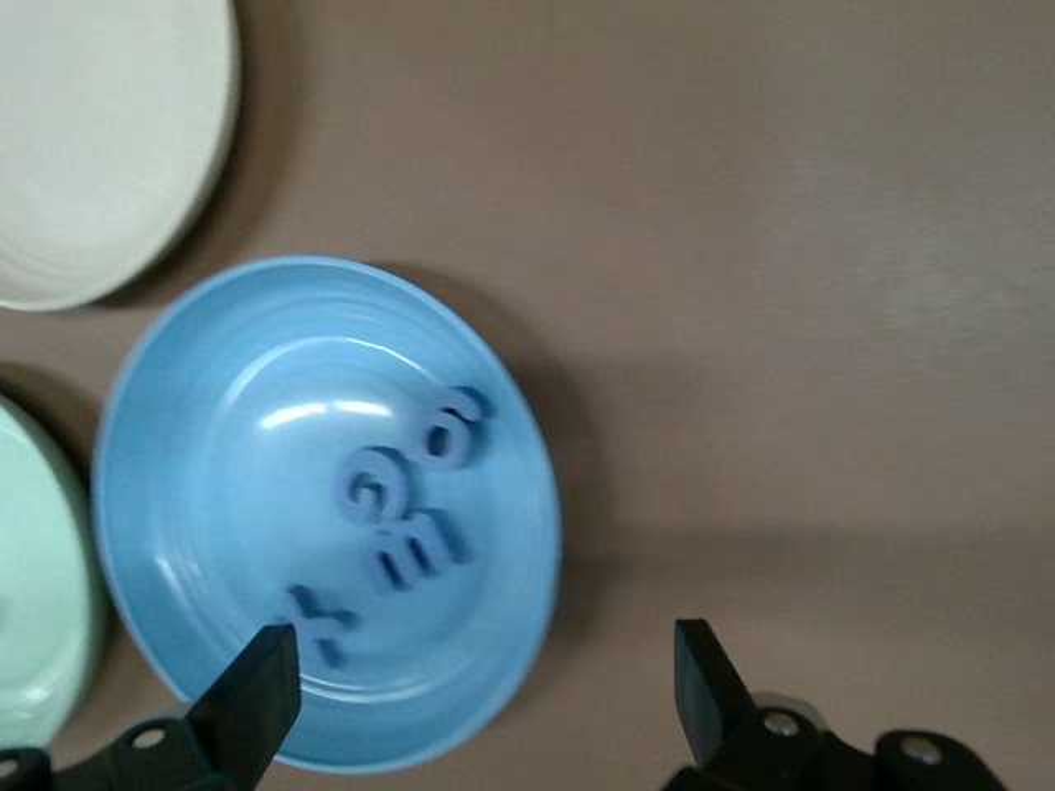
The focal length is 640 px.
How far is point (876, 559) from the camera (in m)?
0.207
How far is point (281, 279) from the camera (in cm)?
23.2
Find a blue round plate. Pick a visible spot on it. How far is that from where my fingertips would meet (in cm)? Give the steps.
Where the fingertips would meet: pixel (489, 630), depth ≈ 16.4 cm
Blue round plate: pixel (323, 462), depth ≈ 26.1 cm
Ahead = object depth − fingertip depth = 26.1 − 16.4 = 9.7 cm
Right of the fingertips ≈ -7.4 cm
Down from the fingertips ≈ -3.4 cm
Straight-line distance = √(ahead² + right² + down²) = √(9.7² + (-7.4)² + (-3.4)²) = 12.7 cm
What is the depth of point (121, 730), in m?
0.317
